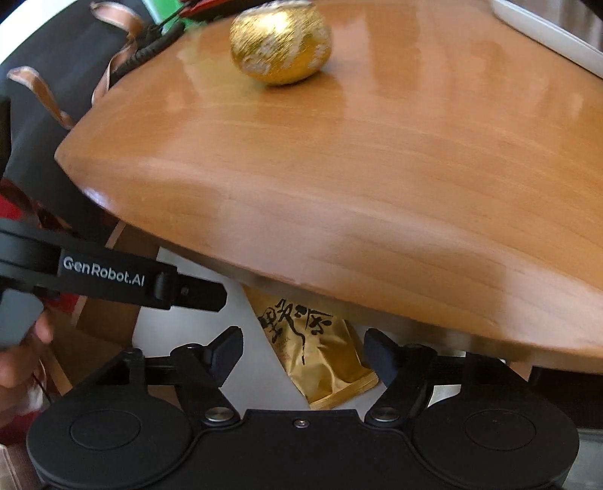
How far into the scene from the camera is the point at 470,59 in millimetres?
99

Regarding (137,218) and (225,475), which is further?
(137,218)

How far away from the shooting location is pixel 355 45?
4.72 inches

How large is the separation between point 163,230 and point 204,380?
56 mm

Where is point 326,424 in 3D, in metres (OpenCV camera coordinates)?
(0.005, 0.034, 0.053)

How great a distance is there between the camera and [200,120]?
0.12m

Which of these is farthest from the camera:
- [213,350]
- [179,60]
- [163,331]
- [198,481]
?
[163,331]

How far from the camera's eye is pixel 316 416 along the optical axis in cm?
5.6

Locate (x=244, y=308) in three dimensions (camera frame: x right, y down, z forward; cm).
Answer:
(-5.1, 3.9, 23.7)

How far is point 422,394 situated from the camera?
0.06 meters

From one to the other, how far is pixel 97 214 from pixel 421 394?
372 mm

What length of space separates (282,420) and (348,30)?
0.659ft

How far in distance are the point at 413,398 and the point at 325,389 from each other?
0.14 meters

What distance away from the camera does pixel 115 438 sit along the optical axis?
0.04 m

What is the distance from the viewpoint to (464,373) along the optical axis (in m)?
0.07

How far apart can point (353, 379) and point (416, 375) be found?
12.5 centimetres

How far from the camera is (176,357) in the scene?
0.270ft

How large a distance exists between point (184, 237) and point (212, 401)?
5.5 centimetres

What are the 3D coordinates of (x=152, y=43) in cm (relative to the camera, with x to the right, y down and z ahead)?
(-16.2, -23.5, 19.8)

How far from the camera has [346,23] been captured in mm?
138

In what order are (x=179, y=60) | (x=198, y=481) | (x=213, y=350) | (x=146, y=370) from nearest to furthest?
(x=198, y=481)
(x=146, y=370)
(x=213, y=350)
(x=179, y=60)

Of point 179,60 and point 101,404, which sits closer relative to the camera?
point 101,404

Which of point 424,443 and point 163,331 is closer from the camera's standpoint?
point 424,443
